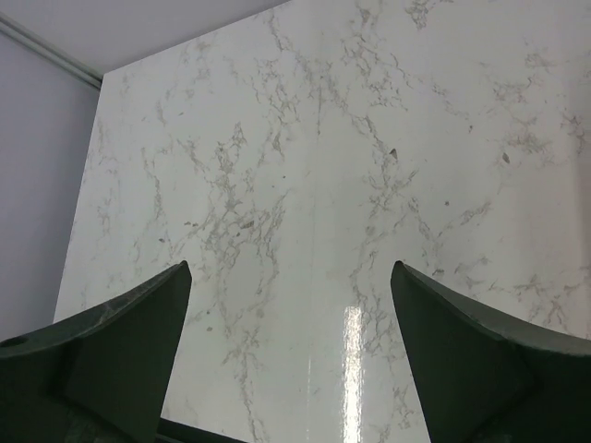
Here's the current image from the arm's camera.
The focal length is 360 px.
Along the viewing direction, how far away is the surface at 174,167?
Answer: approximately 66.8 centimeters
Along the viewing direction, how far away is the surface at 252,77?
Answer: approximately 62.7 centimeters
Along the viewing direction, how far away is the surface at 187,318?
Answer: approximately 57.0 centimeters
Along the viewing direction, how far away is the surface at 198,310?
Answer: approximately 56.4 centimeters
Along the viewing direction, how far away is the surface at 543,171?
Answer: approximately 38.6 centimeters
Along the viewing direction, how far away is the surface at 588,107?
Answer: approximately 38.0 centimeters
